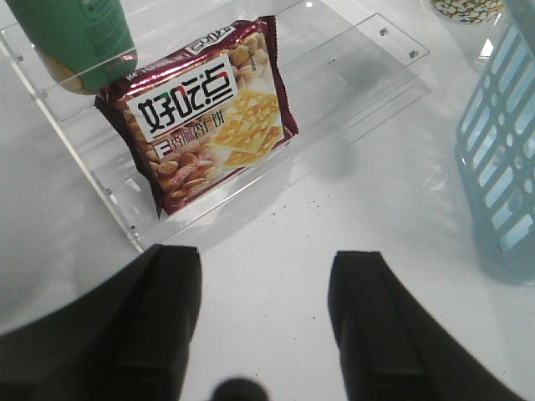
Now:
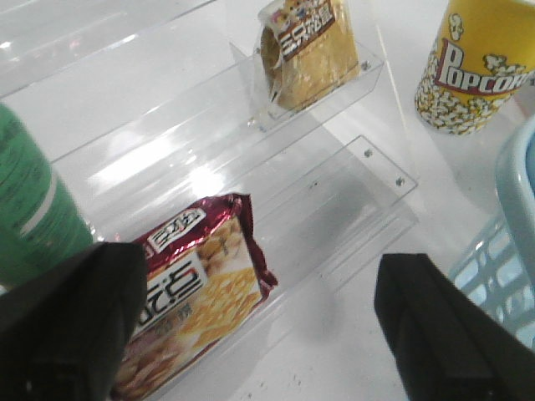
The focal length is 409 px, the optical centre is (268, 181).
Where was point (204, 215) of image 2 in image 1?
[234, 28]
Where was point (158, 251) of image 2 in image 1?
[195, 54]
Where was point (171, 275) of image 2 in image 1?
[207, 72]
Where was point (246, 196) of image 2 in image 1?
[271, 18]
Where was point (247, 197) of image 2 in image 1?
[272, 19]
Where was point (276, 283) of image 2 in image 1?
[297, 132]
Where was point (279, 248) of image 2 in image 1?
[300, 110]
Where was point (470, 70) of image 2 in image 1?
out of view
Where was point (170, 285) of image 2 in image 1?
[206, 83]
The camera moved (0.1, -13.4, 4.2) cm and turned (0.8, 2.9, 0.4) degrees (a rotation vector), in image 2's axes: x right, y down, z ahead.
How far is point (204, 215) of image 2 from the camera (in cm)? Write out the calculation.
Same point in image 1: (234, 28)
Lens distortion: small
With the camera's turn undone = (234, 28) rotated by (-0.8, -2.9, -0.4) degrees = (212, 34)
Disparity in y = 34 - 215 = -181 px
Pixels from centre = 34 - 181 = -147 px
Depth = (focal length × move down - pixels from centre × move ahead) / disparity = (409 × (-13.4) - (-147) × 4.2) / (-181) = (-5480.6 - (-617.4)) / (-181) = -4863.2 / (-181) = 26.9 cm
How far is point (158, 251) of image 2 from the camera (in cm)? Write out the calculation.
Same point in image 1: (195, 54)
Lens distortion: small
With the camera's turn undone = (195, 54) rotated by (-0.8, -2.9, -0.4) degrees = (173, 60)
Disparity in y = 60 - 251 = -191 px
Pixels from centre = 60 - 181 = -121 px
Depth = (focal length × move down - pixels from centre × move ahead) / disparity = (409 × (-13.4) - (-121) × 4.2) / (-191) = (-5480.6 - (-508.2)) / (-191) = -4972.4 / (-191) = 26.0 cm
